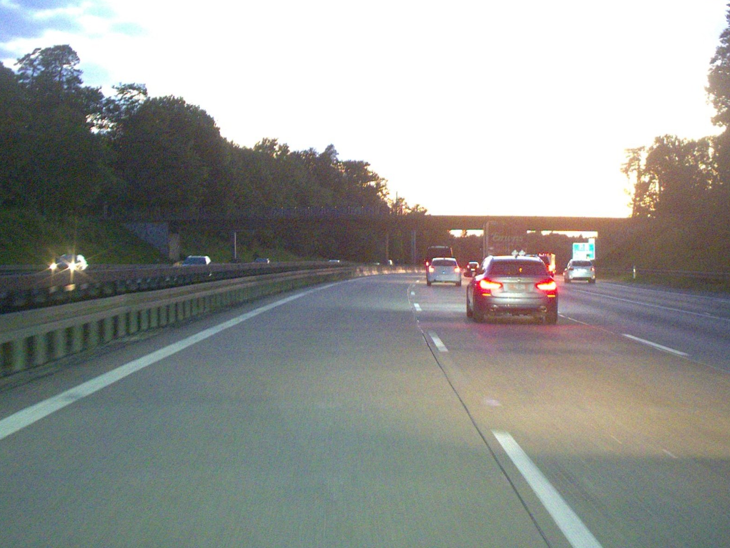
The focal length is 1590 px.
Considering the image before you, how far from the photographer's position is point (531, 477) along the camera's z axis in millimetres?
10548

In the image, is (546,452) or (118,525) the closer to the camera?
(118,525)

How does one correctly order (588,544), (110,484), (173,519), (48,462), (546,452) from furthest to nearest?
1. (546,452)
2. (48,462)
3. (110,484)
4. (173,519)
5. (588,544)

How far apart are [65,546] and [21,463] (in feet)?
10.2

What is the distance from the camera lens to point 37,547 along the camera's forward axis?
26.1ft

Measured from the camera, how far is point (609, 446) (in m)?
12.5

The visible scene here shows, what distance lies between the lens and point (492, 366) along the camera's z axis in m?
20.8

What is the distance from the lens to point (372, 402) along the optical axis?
15.6m

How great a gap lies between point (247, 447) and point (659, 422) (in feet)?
13.8

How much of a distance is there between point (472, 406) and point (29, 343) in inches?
278

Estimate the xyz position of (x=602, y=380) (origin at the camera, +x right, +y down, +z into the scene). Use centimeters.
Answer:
(282, 125, 1891)

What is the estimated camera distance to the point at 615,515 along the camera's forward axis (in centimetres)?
915

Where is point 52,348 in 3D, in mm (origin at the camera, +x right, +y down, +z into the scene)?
(-4227, 1001, 21400)

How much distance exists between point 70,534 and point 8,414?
19.6 ft

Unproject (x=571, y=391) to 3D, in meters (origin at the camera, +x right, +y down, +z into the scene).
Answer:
(2.25, 1.27, 17.30)

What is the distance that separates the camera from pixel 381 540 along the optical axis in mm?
8270

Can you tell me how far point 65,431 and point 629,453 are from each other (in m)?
4.59

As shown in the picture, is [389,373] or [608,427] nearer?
[608,427]

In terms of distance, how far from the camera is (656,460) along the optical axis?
38.3ft

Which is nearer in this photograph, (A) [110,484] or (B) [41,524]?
(B) [41,524]

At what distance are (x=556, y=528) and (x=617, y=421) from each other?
575 centimetres

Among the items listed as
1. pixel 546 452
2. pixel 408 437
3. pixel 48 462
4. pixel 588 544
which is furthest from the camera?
pixel 408 437

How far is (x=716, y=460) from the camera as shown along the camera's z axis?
11.7 metres
